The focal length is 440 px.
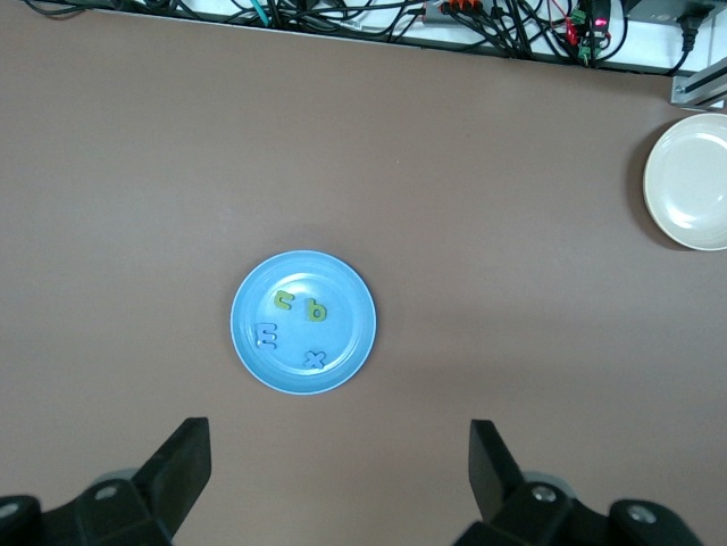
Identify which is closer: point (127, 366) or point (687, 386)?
point (127, 366)

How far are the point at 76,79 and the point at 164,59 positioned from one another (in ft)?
0.404

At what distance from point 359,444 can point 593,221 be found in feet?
1.565

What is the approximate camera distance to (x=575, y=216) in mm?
651

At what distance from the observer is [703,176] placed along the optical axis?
0.652 m

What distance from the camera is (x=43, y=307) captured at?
61.1 centimetres

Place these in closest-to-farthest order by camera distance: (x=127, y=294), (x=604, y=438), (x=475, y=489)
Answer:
1. (x=475, y=489)
2. (x=127, y=294)
3. (x=604, y=438)

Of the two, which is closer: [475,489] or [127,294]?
[475,489]

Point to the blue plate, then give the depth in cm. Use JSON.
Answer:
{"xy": [340, 297], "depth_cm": 62.8}

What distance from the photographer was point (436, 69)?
0.636 meters

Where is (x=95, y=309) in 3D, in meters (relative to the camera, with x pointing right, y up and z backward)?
(-0.382, -0.045, -0.615)

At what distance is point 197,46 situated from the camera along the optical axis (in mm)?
618

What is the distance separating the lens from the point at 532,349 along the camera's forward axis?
2.134ft

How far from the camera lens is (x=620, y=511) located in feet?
0.318

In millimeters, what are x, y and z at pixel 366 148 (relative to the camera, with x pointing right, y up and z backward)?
(-1, 186, -633)

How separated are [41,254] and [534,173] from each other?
2.339ft

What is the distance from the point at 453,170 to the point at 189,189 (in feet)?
1.244

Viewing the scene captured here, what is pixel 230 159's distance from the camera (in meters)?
0.622
